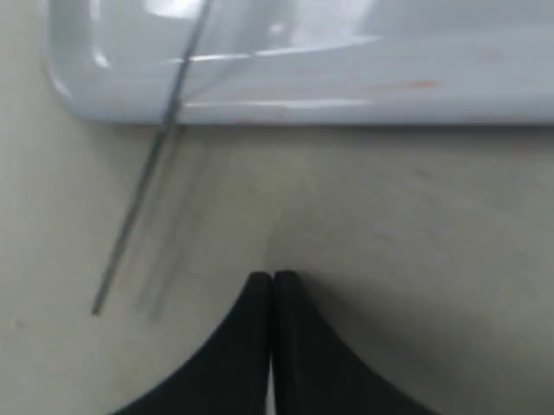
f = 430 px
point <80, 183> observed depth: 7.0 in
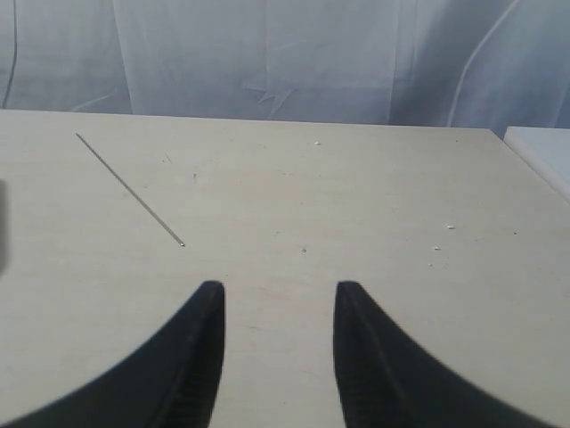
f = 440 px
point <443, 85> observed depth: 29.5 in
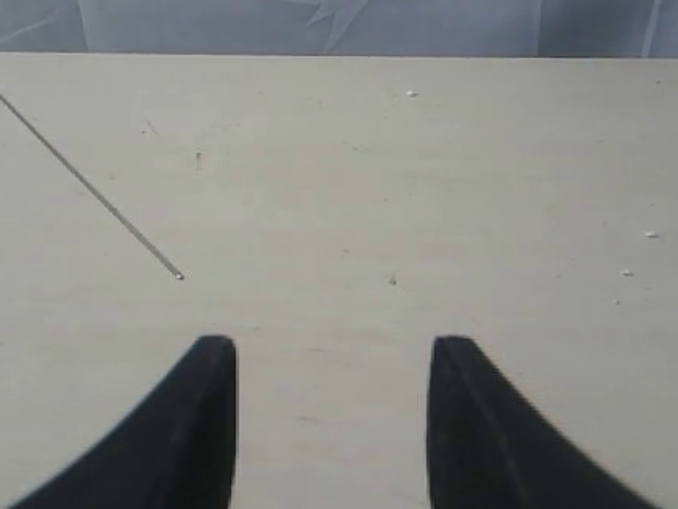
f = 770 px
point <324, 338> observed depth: 15.3 in
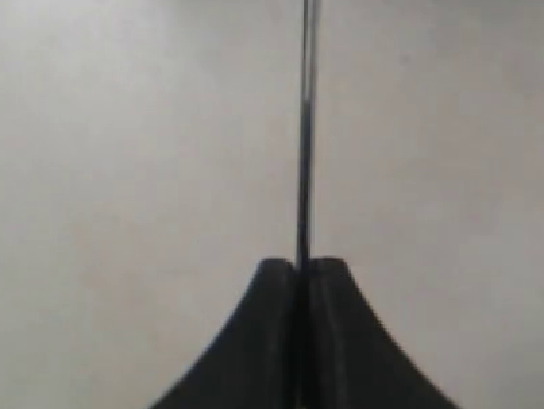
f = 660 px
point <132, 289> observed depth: 8.9 in
